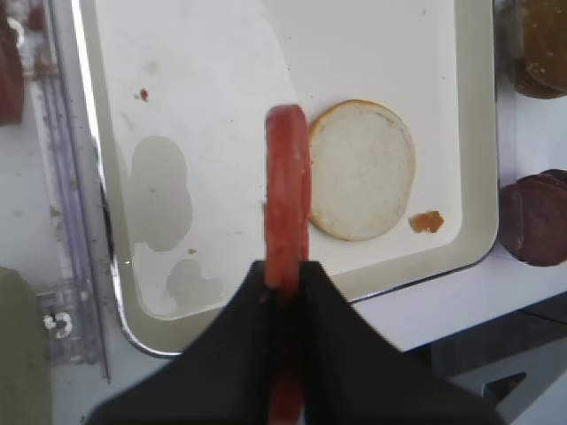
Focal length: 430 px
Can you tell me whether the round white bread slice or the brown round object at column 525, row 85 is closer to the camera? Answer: round white bread slice
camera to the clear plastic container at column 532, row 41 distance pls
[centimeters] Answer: 28.0
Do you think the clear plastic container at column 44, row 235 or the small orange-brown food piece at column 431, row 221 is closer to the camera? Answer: clear plastic container
